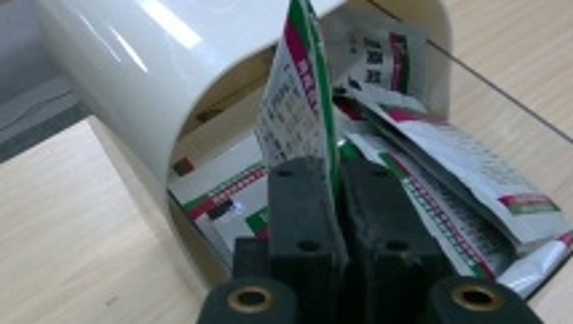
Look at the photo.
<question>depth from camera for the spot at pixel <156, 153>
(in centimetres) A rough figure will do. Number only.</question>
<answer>19</answer>
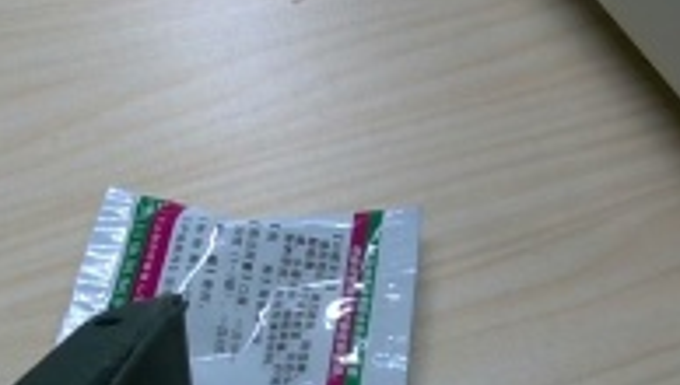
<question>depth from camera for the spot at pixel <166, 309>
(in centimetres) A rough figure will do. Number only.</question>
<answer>10</answer>
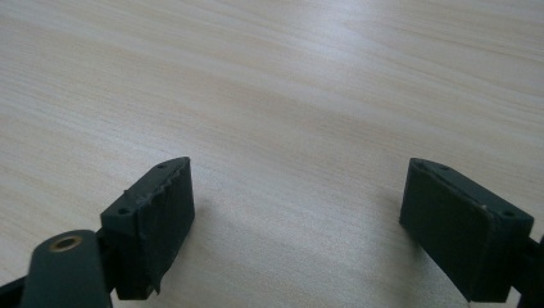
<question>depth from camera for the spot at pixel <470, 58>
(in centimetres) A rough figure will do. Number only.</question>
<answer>17</answer>
